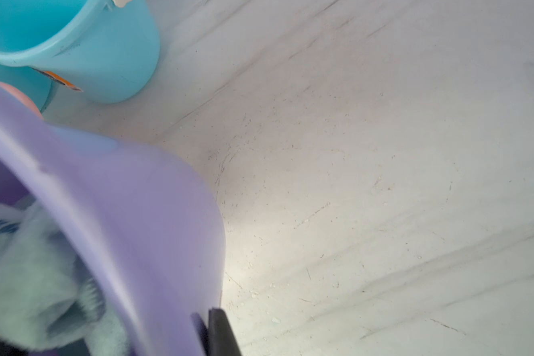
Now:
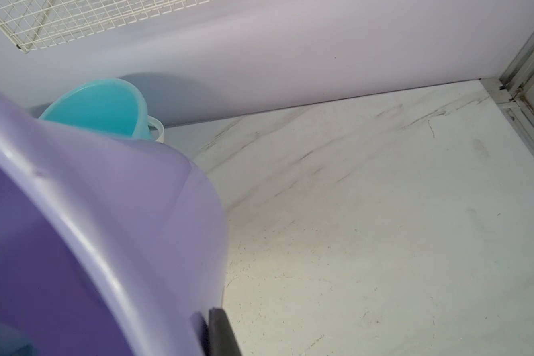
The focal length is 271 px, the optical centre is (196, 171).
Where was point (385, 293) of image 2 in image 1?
[402, 160]
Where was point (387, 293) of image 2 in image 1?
[405, 160]
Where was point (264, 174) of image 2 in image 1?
[278, 32]
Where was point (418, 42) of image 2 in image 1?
out of view
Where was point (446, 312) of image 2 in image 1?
[467, 177]
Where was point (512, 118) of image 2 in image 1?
out of view
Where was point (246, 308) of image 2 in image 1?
[250, 180]
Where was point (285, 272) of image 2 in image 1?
[295, 143]
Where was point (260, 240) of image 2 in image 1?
[269, 110]
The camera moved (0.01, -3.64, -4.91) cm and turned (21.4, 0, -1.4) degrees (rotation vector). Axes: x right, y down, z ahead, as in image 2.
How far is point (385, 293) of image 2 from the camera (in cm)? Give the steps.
Match in image 1: (402, 160)
Lens distortion: small, but non-square pixels can throw off triangulation
Depth: about 36.2 cm
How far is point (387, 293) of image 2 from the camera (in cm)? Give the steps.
Match in image 1: (405, 160)
Lens distortion: small, but non-square pixels can throw off triangulation
Depth: about 36.2 cm
